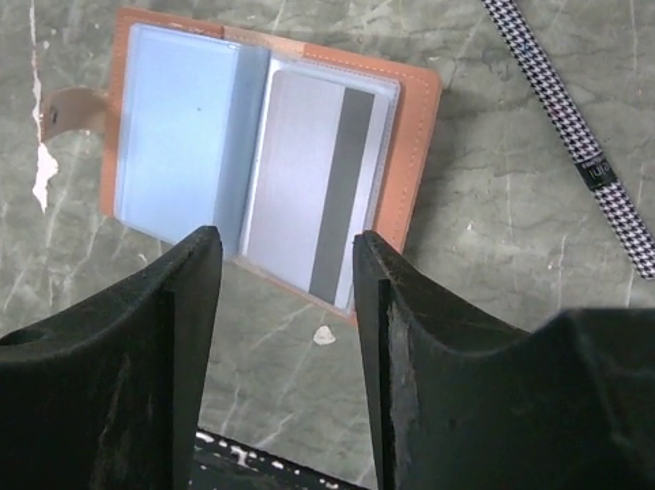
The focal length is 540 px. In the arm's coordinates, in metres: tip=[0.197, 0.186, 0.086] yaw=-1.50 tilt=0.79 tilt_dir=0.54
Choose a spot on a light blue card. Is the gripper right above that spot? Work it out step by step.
Light blue card: pixel (177, 131)
Where the gripper would land: (359, 192)
Gap right in the image ≈ -0.087 m
Gap up in the image ≈ 0.017 m
Image right, in the arm's axes = (cos(yaw), sin(yaw)) = (cos(-1.50), sin(-1.50)) = (0.071, -0.997)
Image up, in the arm's axes = (-sin(yaw), cos(yaw)) = (0.997, 0.071)
Move = gap right × image right + gap up × image up = -0.087 × (0.071, -0.997) + 0.017 × (0.997, 0.071) = (0.011, 0.088) m
New position = tip + move = (0.197, 0.186) + (0.011, 0.088) = (0.208, 0.274) m
Distance to move = √(0.011² + 0.088²) = 0.089 m
Lined up (within 0.02 m)? 0.089 ≥ 0.02, so no
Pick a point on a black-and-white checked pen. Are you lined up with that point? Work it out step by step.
Black-and-white checked pen: pixel (563, 109)
Where the gripper would land: (359, 192)
Gap right in the image ≈ 0.066 m
Gap up in the image ≈ 0.031 m
Image right, in the arm's axes = (cos(yaw), sin(yaw)) = (cos(-1.50), sin(-1.50)) = (0.071, -0.997)
Image up, in the arm's axes = (-sin(yaw), cos(yaw)) = (0.997, 0.071)
Move = gap right × image right + gap up × image up = 0.066 × (0.071, -0.997) + 0.031 × (0.997, 0.071) = (0.036, -0.064) m
New position = tip + move = (0.197, 0.186) + (0.036, -0.064) = (0.233, 0.122) m
Distance to move = √(0.036² + (-0.064)²) = 0.073 m
Lined up (within 0.02 m)? 0.073 ≥ 0.02, so no
